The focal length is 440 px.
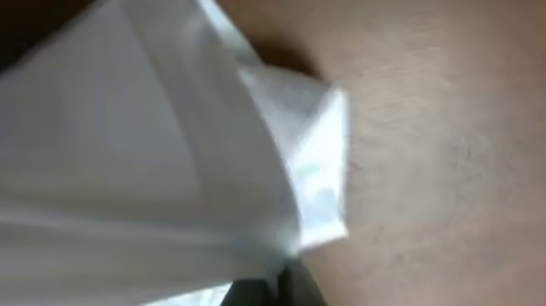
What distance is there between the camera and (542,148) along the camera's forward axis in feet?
0.710

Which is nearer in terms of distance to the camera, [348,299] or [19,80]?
[19,80]

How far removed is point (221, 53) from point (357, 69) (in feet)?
0.179

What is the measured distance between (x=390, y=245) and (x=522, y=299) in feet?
0.399

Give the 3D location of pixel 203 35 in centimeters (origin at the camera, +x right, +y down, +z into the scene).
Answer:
(-2.3, -3.9, 14.3)

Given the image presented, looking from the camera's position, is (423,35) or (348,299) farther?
(348,299)

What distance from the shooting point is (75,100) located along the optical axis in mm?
145

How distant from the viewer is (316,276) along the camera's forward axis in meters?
0.223

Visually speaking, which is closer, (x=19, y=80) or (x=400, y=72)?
(x=19, y=80)

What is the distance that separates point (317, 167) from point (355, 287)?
8.7 cm

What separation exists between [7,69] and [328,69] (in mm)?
110

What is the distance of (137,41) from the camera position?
14.0cm

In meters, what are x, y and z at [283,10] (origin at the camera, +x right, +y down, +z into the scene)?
(0.004, -0.050, 0.150)

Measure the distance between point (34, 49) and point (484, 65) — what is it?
0.171 m

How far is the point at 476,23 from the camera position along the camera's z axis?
17.1 cm

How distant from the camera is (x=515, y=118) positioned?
0.663 ft

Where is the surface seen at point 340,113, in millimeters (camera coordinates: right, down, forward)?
(27, -16, 175)

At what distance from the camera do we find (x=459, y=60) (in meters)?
0.178

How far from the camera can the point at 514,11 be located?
172 millimetres

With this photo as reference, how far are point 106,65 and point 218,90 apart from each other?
0.038m

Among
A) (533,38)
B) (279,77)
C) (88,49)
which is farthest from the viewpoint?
(533,38)

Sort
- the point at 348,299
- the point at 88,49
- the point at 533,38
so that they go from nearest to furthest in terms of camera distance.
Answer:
1. the point at 88,49
2. the point at 533,38
3. the point at 348,299

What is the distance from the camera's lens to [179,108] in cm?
15.2
